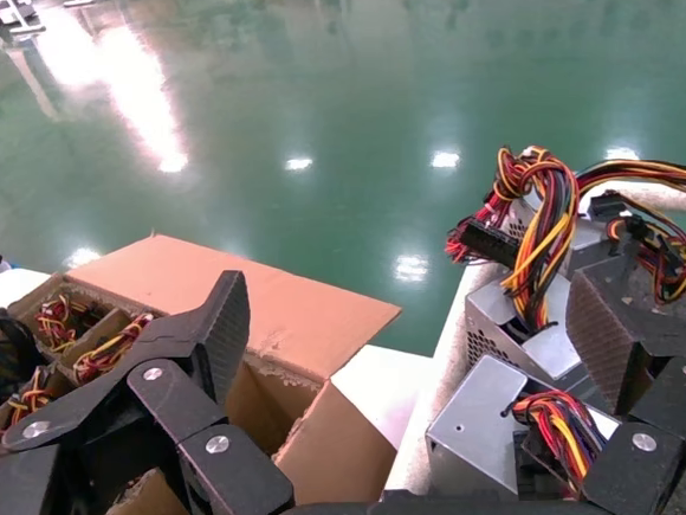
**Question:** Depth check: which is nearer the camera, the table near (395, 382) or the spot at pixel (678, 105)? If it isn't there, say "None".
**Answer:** the table near (395, 382)

